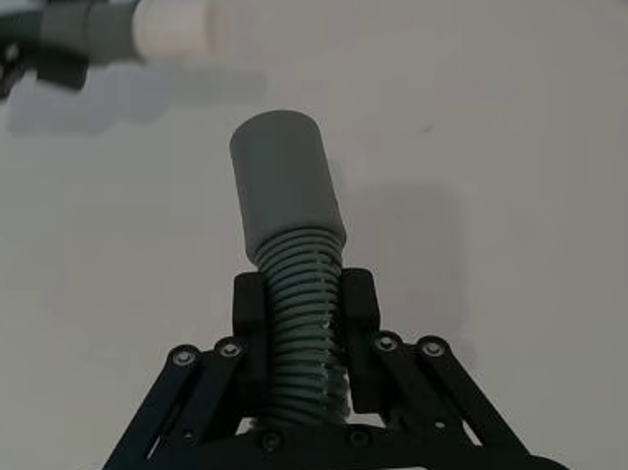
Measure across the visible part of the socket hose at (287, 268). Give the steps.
True size ≈ 2.1 cm
Edge pixels: (258, 272), (340, 263)
Size in the image = √((340 − 258)² + (272 − 263)²) = 82 px
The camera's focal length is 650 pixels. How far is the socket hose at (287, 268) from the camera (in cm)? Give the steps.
Depth = focal length × true size / size in the image = 650 × 2.1 / 82 = 16.6 cm
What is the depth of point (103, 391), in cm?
28.6
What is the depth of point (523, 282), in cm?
29.4
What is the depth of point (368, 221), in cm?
31.7
